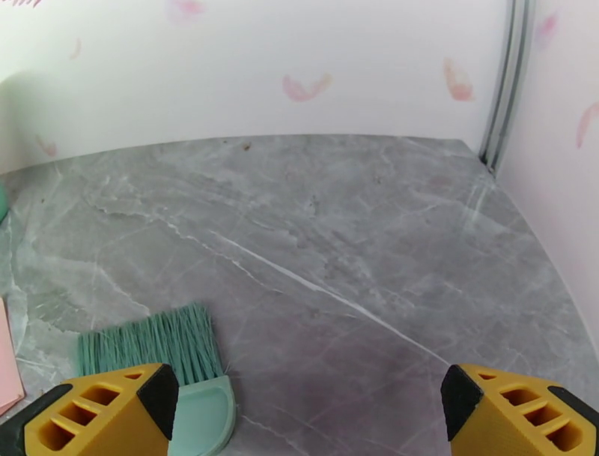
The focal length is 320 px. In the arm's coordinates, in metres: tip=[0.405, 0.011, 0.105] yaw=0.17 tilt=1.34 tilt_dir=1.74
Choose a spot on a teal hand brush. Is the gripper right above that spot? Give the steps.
Teal hand brush: at (175, 337)
Spot straight below the gripper: (309, 440)
Error right in the picture ≈ -0.097 m
Error up in the picture ≈ 0.068 m
Picture right, in the arm's axes = (cos(yaw), sin(yaw)) = (cos(0.17), sin(0.17)) = (0.986, 0.169)
Picture up, in the arm's axes = (-sin(yaw), cos(yaw)) = (-0.169, 0.986)
Move = error right × picture right + error up × picture up = -0.097 × (0.986, 0.169) + 0.068 × (-0.169, 0.986) = (-0.107, 0.051) m
Goal = tip + move = (0.405, 0.011) + (-0.107, 0.051) = (0.298, 0.062) m
Distance to move = √((-0.107)² + 0.051²) = 0.119 m
Lined up (within 0.02 m)? 0.119 ≥ 0.02, so no
